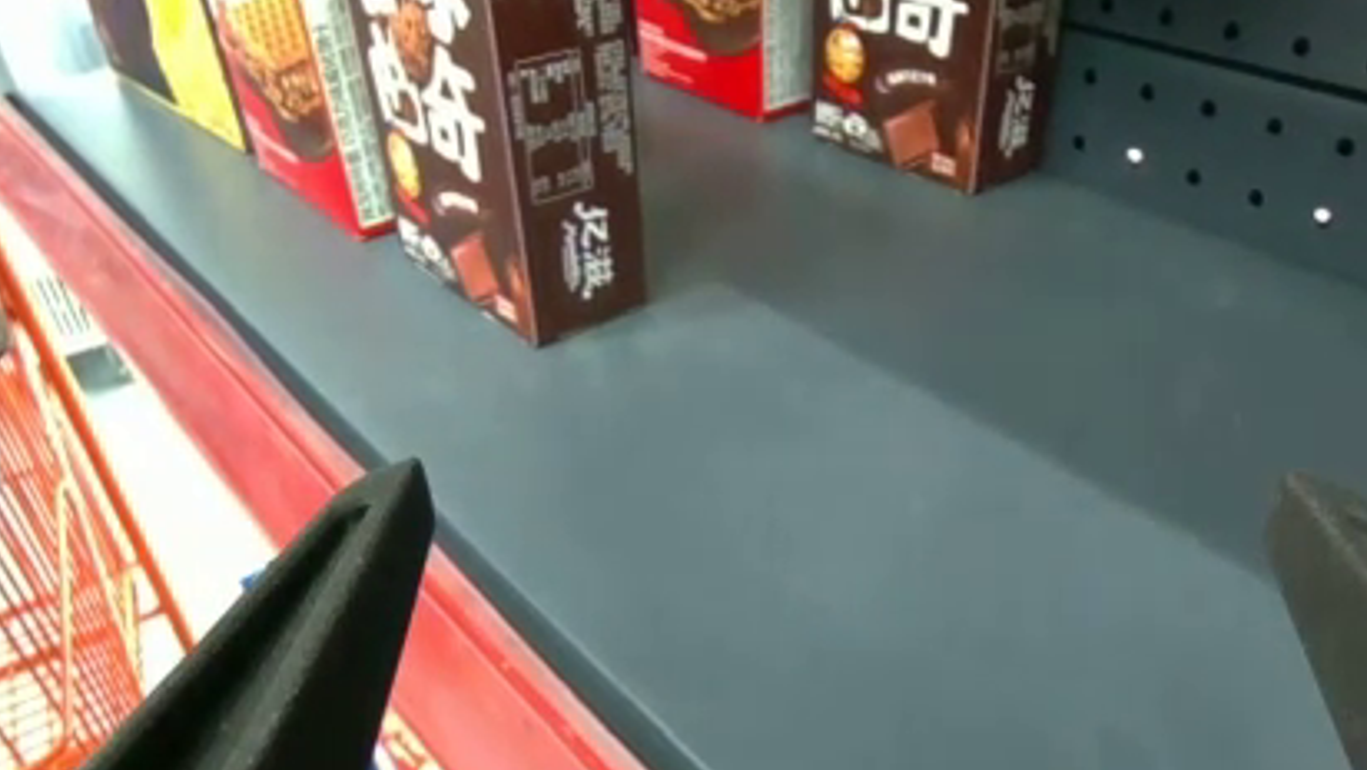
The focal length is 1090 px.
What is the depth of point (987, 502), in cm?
31.0
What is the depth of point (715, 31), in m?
0.572
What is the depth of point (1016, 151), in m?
0.504
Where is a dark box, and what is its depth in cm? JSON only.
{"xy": [940, 4], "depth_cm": 46.6}
